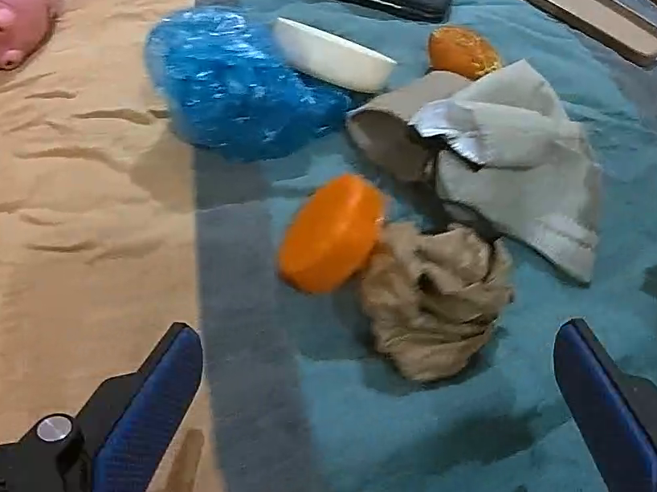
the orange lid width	1.6 inches
